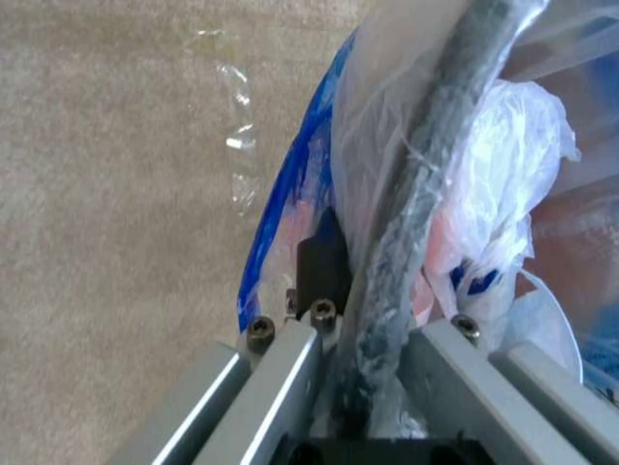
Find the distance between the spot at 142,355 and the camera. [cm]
42.0 cm
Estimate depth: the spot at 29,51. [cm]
39.6 cm
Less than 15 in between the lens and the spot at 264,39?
no
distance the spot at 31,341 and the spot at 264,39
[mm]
441 mm
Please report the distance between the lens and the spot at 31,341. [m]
0.382 m
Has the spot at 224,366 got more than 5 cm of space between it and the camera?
yes
